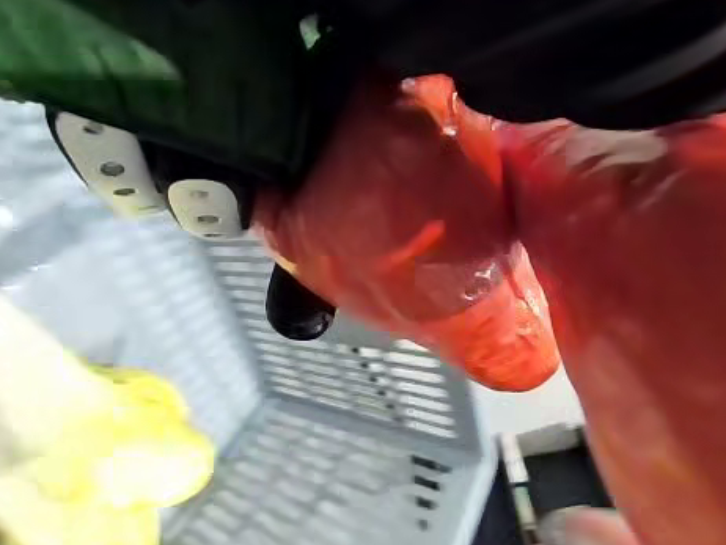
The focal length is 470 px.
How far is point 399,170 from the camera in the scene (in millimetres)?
84

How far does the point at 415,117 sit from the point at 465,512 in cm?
27.7

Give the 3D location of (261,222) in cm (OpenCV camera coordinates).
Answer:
(-2.4, -1.2, 10.8)

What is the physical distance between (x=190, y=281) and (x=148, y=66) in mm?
281

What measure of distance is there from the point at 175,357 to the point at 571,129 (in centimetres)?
31.0

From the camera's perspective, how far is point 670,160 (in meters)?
0.066

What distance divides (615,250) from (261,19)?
0.209 ft

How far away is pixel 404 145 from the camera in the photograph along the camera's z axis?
0.084 m

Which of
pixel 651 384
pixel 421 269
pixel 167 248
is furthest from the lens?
pixel 167 248

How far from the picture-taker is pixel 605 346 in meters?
0.068

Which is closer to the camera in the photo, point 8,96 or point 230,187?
point 8,96

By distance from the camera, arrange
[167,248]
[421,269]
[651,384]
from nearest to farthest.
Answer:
[651,384], [421,269], [167,248]

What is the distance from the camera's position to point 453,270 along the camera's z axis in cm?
8.9

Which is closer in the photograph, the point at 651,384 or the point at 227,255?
the point at 651,384

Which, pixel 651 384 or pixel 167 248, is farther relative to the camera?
pixel 167 248

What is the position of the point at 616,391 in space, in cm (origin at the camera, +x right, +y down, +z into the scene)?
(3.4, 1.6, 6.8)

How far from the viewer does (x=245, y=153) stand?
8.7 centimetres

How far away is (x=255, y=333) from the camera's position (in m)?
0.380

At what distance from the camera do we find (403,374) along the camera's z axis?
1.035 feet

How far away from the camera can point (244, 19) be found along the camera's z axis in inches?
2.87

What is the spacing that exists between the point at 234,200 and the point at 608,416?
0.080 metres

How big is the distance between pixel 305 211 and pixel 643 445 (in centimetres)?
6.5

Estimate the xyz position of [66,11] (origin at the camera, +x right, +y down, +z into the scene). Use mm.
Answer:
(-43, -38, 64)
